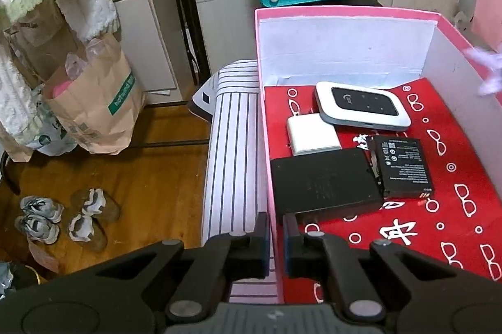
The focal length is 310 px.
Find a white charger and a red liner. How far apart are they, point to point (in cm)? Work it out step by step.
White charger: pixel (310, 139), depth ≈ 27.8 cm
Red liner: pixel (466, 211), depth ≈ 22.6 cm
Difference in the image plane ≈ 15.0 cm
Depth difference = 27.8 - 22.6 = 5.2 cm
Distance = √(difference in the image plane² + depth difference²) = √(15.0² + 5.2²) = 15.9 cm
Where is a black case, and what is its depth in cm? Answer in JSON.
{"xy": [324, 185], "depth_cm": 25.2}
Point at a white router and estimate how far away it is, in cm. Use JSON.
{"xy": [361, 105], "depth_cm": 30.0}
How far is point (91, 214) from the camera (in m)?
0.950
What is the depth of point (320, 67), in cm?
33.5
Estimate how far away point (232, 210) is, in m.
0.266
